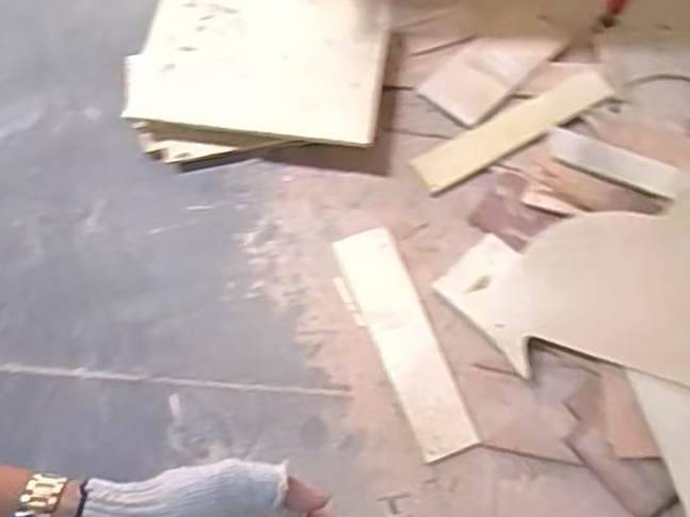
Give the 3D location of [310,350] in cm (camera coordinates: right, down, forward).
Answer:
(-6.4, 17.2, 144.8)

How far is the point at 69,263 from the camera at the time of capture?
1.501 metres

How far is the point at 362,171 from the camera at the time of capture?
159.9 cm

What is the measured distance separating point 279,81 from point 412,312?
1.780 feet

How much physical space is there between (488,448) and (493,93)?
729mm

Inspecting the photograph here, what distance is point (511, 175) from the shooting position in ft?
5.050

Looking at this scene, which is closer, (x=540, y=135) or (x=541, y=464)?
(x=541, y=464)

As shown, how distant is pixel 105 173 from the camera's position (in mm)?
1560

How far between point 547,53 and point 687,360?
0.714 metres

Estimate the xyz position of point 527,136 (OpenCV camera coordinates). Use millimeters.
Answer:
(375, -250, 1551)

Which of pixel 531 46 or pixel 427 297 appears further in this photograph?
pixel 531 46

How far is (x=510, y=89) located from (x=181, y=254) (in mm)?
760

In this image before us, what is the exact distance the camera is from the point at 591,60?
1.605 metres

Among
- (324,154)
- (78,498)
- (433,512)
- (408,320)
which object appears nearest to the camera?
(78,498)

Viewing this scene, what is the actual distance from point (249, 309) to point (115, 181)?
1.274 ft

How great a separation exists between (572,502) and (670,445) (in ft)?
0.631

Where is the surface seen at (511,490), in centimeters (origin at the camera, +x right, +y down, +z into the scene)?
(28.7, 40.0, 132.4)

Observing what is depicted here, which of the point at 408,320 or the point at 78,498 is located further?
the point at 408,320

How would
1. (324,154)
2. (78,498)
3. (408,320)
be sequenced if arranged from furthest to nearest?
(324,154) → (408,320) → (78,498)

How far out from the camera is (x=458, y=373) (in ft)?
4.635

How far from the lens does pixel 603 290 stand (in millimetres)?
1369

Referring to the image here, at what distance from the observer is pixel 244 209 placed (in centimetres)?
155.8

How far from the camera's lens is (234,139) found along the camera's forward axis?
154.4 cm
